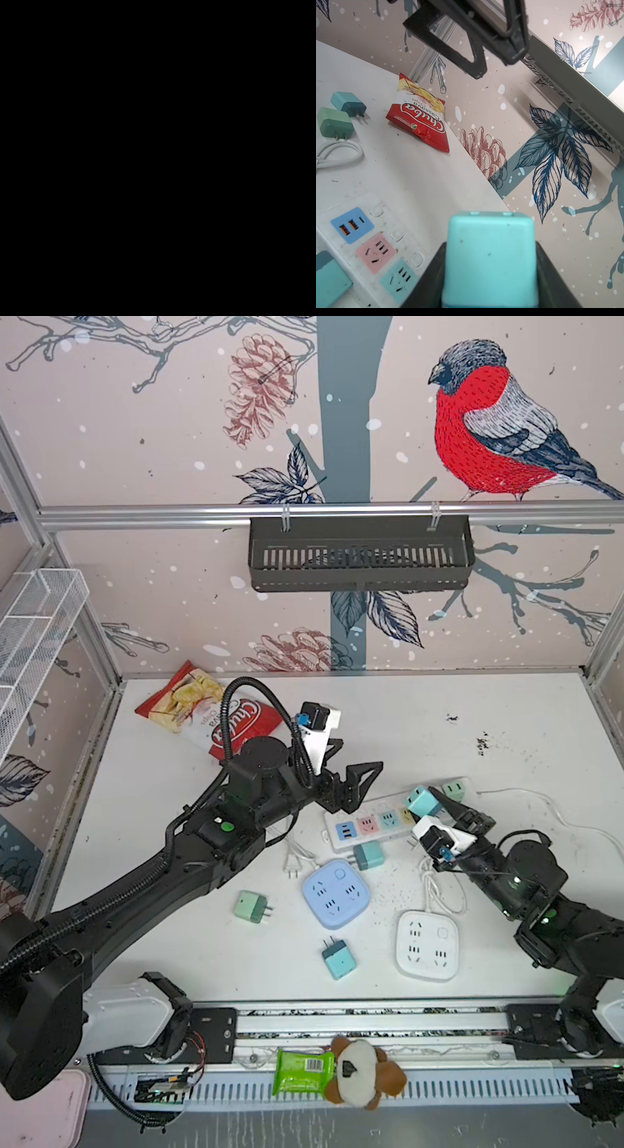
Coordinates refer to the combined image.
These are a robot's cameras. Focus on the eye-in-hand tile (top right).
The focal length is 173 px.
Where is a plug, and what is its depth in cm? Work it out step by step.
Position in the image: (490, 261)
Edges: (445, 259), (536, 259)
Size in the image = 536 - 445 = 91 px
Real size ≈ 3.9 cm
Distance = focal length * real size / size in the image = 173 * 3.9 / 91 = 7.4 cm
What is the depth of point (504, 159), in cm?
64.4
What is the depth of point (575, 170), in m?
0.547
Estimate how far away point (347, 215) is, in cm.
21.3
